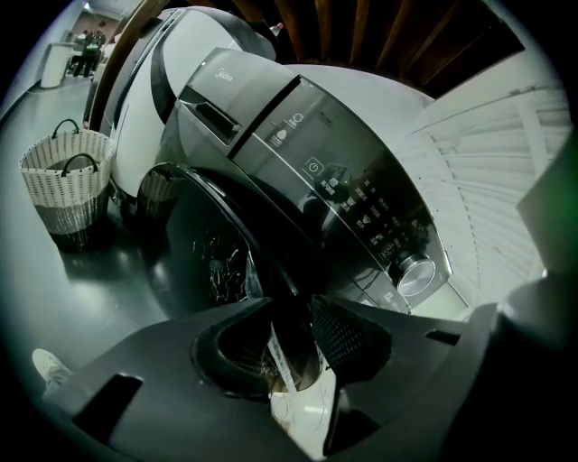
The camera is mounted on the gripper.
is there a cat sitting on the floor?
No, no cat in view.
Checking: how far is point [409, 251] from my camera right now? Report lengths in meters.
0.143 m
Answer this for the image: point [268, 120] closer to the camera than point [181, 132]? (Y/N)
Y
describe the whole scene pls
A gripper with dark ridged fingers is at the bottom of a fisheye view, holding or touching something pale. In front of it is a tilted-looking washing machine with a dark control panel, a round knob and an open dark door. A two-tone woven basket with dark handles sits on the floor to the left, with a light shoe below it and white slatted panelling on the right.
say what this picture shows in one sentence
A wide-angle view from a gripper in front of a washing machine with its round door open, with a woven basket on the floor nearby.
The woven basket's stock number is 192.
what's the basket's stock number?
192
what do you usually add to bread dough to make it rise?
Yeast
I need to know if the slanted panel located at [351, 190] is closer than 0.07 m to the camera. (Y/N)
N
